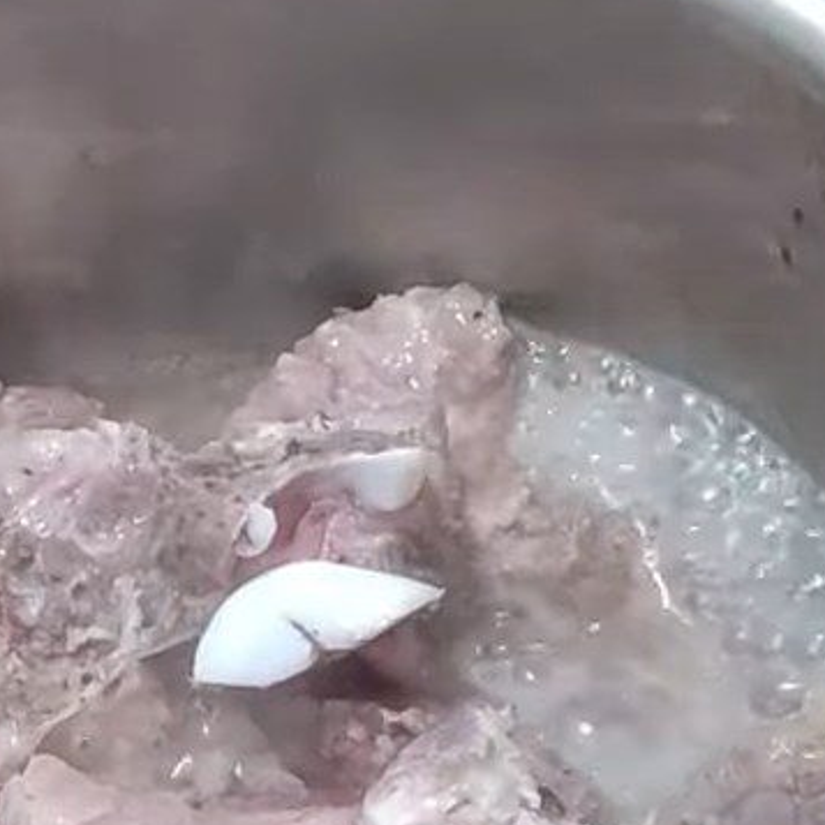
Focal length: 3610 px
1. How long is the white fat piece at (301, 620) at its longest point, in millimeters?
35 millimeters.
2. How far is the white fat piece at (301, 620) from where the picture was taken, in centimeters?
49.3 centimeters.
